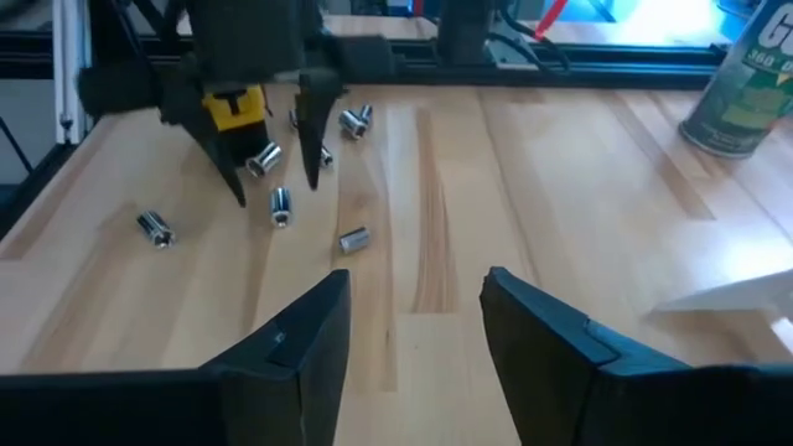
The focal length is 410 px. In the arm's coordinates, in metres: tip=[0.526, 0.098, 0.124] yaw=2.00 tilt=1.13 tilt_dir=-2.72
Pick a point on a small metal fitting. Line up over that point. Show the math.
Small metal fitting: at (153, 223)
Where the gripper would land: (409, 439)
Gap right in the picture ≈ -0.178 m
Gap up in the picture ≈ 0.129 m
Picture right, in the arm's axes = (cos(yaw), sin(yaw)) = (cos(2.00), sin(2.00)) = (-0.416, 0.909)
Picture up, in the arm's axes = (-sin(yaw), cos(yaw)) = (-0.909, -0.416)
Move = gap right × picture right + gap up × picture up = -0.178 × (-0.416, 0.909) + 0.129 × (-0.909, -0.416) = (-0.043, -0.215) m
New position = tip + move = (0.526, 0.098) + (-0.043, -0.215) = (0.483, -0.117) m
Length of the move = √((-0.043)² + (-0.215)²) = 0.219 m
Lined up before moving (within 0.02 m)? 0.219 ≥ 0.02, so no
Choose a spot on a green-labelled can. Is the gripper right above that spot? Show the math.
Green-labelled can: at (747, 98)
Where the gripper would land: (409, 439)
Gap right in the picture ≈ 0.291 m
Gap up in the picture ≈ 0.252 m
Picture right, in the arm's axes = (cos(yaw), sin(yaw)) = (cos(2.00), sin(2.00)) = (-0.416, 0.909)
Picture up, in the arm's axes = (-sin(yaw), cos(yaw)) = (-0.909, -0.416)
Move = gap right × picture right + gap up × picture up = 0.291 × (-0.416, 0.909) + 0.252 × (-0.909, -0.416) = (-0.350, 0.160) m
New position = tip + move = (0.526, 0.098) + (-0.350, 0.160) = (0.176, 0.258) m
Length of the move = √((-0.350)² + 0.160²) = 0.385 m
Lined up (within 0.02 m)? 0.385 ≥ 0.02, so no
